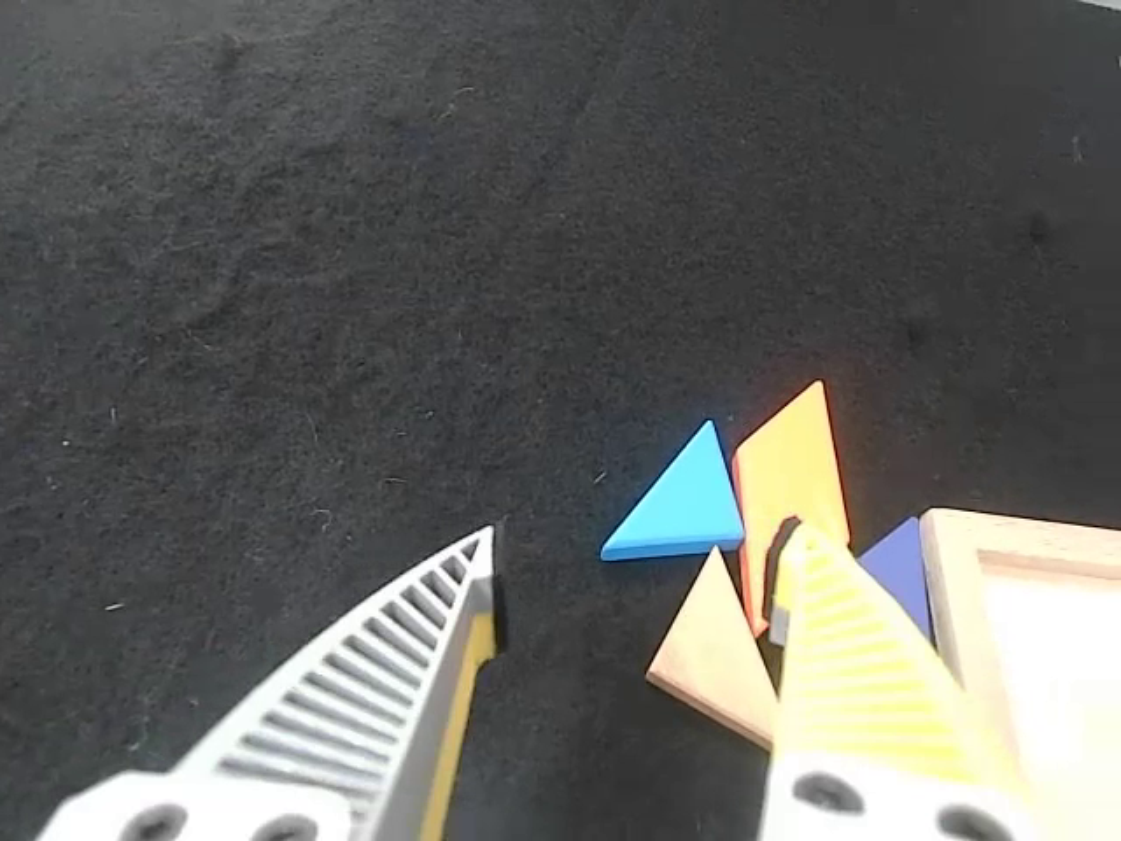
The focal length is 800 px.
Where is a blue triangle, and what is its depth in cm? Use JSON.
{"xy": [678, 503], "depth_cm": 19.0}
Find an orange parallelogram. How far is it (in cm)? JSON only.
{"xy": [790, 463], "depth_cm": 19.8}
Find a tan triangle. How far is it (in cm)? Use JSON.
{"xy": [715, 652], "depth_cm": 17.4}
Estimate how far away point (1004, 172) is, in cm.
27.6
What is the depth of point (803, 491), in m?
0.195
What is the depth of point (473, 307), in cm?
22.8
